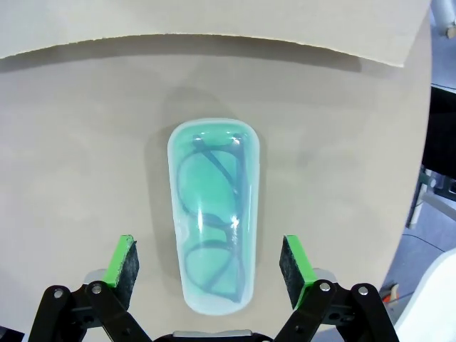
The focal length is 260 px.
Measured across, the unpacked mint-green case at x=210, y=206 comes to 2.6 inches.
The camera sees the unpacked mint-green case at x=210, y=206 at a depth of 7.5 inches.
